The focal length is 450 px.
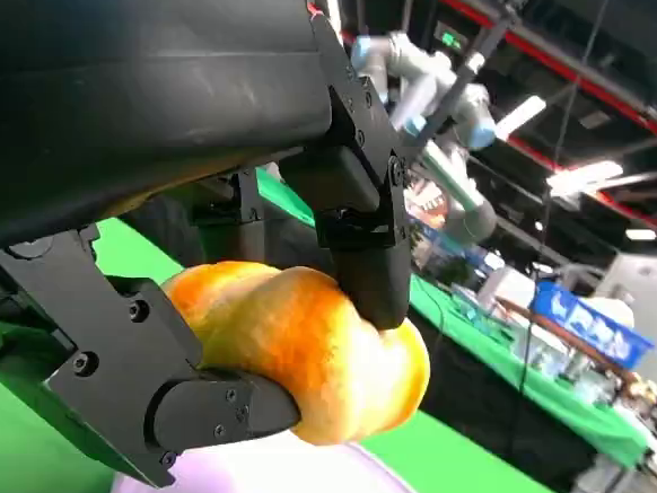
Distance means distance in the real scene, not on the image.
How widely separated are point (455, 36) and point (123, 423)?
19.382 ft

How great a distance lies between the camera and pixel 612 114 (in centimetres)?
460.0

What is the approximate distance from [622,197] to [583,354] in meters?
5.658

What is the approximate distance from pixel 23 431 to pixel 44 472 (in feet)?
0.076

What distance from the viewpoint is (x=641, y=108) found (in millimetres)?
3810

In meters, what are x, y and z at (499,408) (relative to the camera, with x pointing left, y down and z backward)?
(-0.323, 0.309, -0.822)

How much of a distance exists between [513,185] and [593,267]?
4.703ft

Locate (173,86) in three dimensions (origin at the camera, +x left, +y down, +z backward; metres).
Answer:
(0.021, -0.022, -0.062)

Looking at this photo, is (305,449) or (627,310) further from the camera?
(627,310)

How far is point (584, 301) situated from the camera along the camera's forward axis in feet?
2.967

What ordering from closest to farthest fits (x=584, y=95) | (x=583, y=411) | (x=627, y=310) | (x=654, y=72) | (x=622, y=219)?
(x=583, y=411) < (x=627, y=310) < (x=654, y=72) < (x=584, y=95) < (x=622, y=219)

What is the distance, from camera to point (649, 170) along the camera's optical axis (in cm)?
498.6

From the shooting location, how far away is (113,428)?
79 mm

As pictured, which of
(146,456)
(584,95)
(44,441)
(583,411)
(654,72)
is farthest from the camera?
(584,95)

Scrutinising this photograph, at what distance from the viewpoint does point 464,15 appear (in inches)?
183.07

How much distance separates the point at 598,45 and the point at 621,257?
3.076 m

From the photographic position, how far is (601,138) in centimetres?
510.7

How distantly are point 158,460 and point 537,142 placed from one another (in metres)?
6.344

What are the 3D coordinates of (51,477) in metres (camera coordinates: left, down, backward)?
(0.109, 0.092, -0.174)

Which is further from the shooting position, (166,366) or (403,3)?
(403,3)

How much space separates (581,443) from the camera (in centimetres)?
80.9

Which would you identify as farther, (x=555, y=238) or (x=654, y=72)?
(x=555, y=238)

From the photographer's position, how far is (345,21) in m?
5.379
